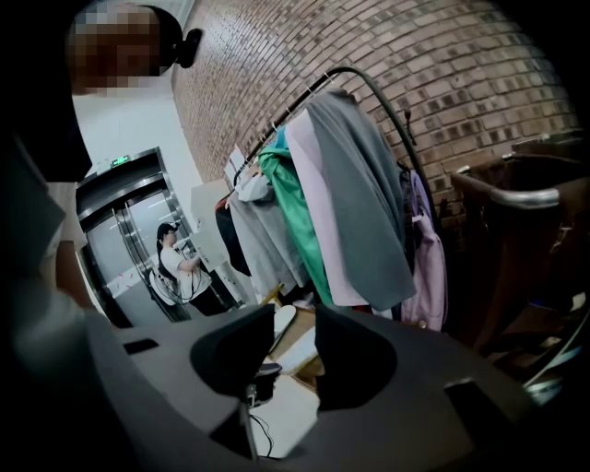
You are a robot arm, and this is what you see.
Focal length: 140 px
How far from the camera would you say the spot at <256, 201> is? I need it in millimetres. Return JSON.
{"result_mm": 719}
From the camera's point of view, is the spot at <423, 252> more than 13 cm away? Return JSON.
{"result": true}
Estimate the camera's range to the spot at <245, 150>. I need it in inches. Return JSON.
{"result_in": 41.1}
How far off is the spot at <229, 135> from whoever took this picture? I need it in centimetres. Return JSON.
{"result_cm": 109.0}
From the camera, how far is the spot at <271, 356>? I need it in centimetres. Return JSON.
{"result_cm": 48.8}
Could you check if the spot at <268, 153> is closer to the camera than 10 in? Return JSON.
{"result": false}
